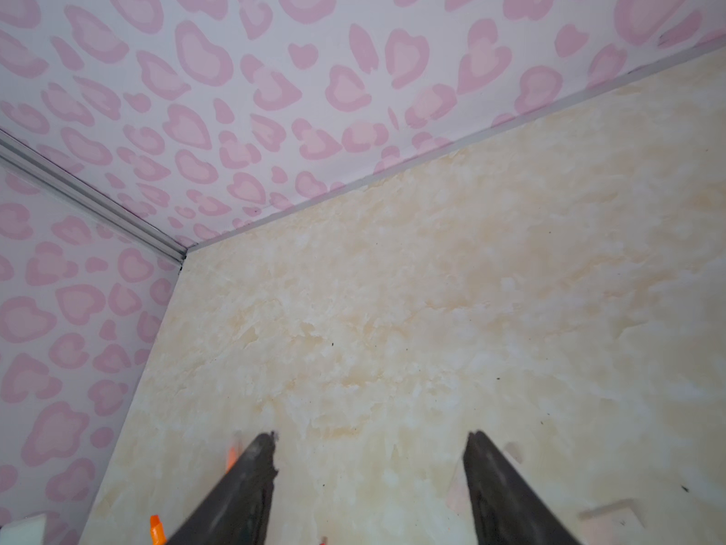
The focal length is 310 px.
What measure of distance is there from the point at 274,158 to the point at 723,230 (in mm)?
555

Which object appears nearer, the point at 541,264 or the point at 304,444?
the point at 541,264

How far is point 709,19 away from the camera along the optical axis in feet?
1.118

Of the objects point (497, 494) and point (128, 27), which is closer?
point (497, 494)

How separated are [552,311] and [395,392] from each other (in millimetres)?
175

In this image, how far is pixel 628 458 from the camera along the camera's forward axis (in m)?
0.224

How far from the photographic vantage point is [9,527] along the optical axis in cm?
19.1

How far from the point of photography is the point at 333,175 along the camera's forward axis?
1.815ft

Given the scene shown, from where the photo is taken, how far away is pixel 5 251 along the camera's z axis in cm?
51.9

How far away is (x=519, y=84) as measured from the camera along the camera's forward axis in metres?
0.409

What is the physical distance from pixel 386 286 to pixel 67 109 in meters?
0.554

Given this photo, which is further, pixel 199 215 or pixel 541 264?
pixel 199 215

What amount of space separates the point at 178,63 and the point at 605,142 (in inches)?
21.30

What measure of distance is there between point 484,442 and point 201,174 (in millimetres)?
625

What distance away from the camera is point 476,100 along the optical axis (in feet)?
1.414

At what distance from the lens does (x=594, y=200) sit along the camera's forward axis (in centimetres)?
32.1

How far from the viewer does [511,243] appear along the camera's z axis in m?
0.344

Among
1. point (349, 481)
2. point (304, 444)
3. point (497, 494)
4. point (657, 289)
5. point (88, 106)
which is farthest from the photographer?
point (88, 106)

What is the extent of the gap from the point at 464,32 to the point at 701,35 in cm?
27.2

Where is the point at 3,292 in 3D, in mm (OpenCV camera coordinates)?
(-583, 30, 508)

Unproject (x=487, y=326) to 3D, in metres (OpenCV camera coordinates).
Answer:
(0.129, 0.053, 0.316)

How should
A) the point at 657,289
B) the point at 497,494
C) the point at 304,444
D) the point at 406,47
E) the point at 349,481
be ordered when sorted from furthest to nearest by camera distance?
1. the point at 406,47
2. the point at 304,444
3. the point at 349,481
4. the point at 657,289
5. the point at 497,494

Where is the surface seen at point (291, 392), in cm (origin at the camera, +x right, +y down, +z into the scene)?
(-9.2, 14.5, 39.7)
